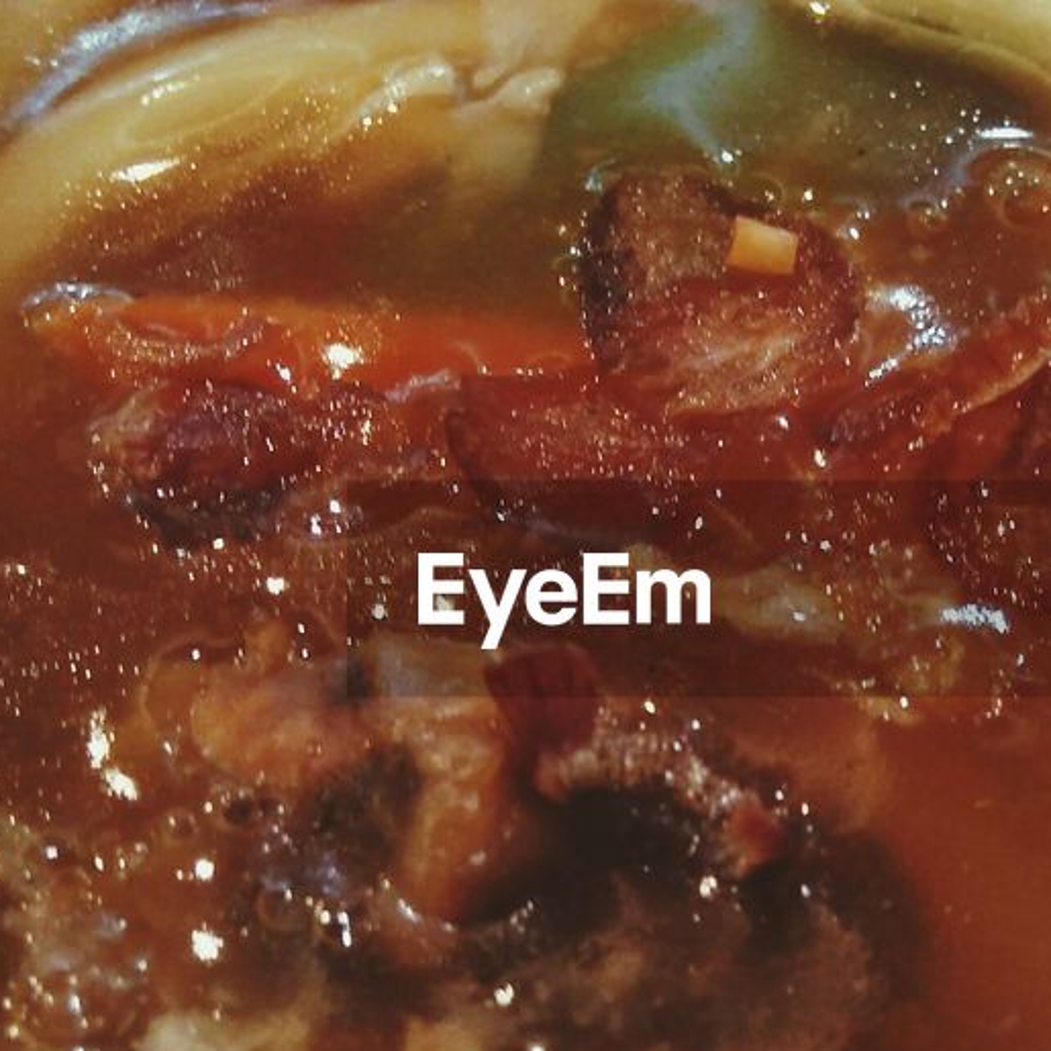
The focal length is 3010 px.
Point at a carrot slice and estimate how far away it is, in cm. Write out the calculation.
Pixel: (288, 341)
Endpoints: (31, 329), (580, 352)
Apparent size = sqrt((580 - 31)**2 + (352 - 329)**2) = 549 px
Physical size ~ 3.9 cm
Depth = focal length * physical size / apparent size = 3010 * 3.9 / 549 = 21.4 cm
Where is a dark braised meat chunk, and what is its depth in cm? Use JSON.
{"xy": [523, 976], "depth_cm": 18.3}
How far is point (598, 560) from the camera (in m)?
0.201
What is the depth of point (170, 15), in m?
0.236
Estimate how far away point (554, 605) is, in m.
0.199
